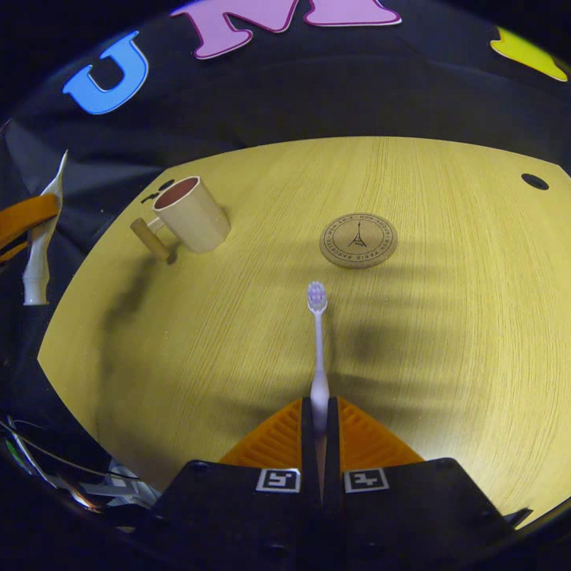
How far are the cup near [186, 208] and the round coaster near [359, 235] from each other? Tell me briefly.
Close to 8.1 in.

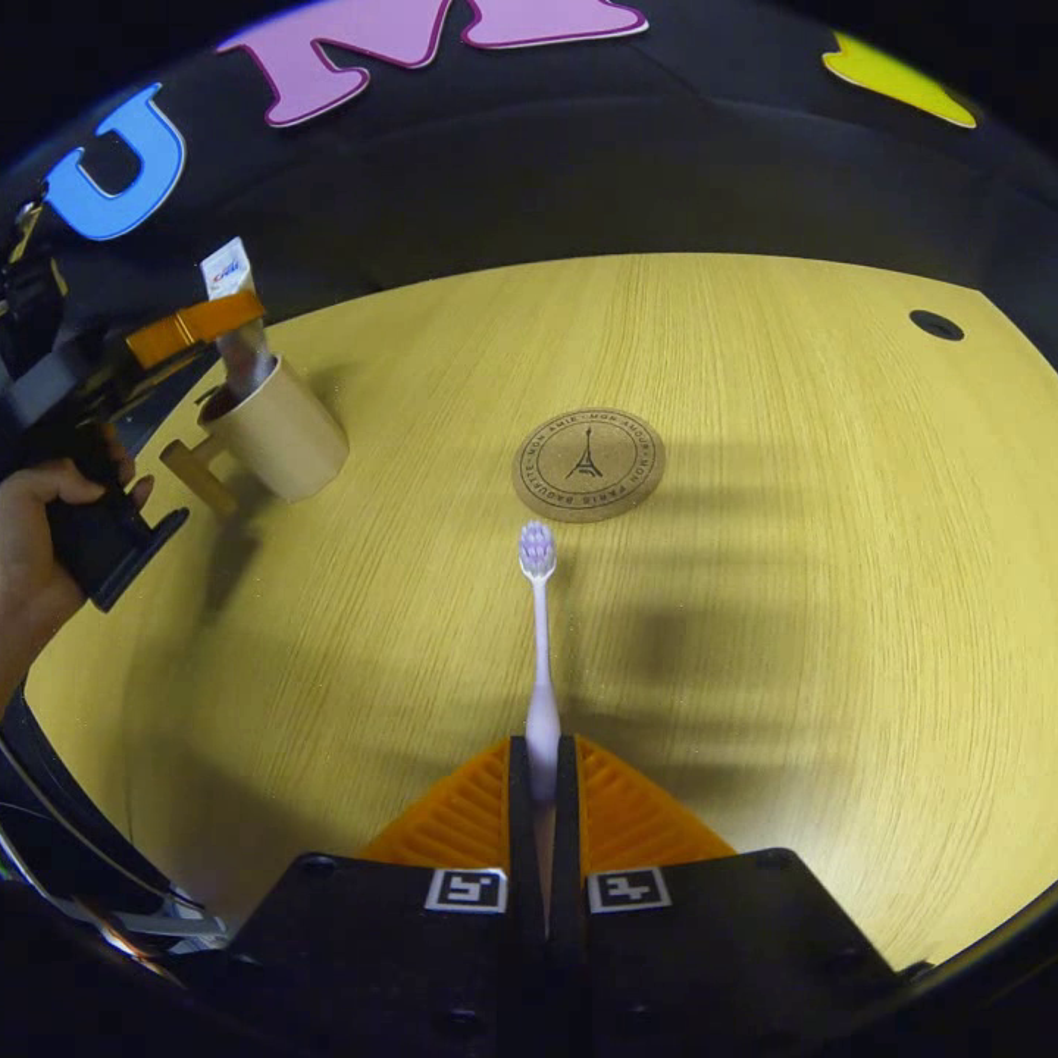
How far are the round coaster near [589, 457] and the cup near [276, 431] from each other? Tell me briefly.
Close to 7.8 in.

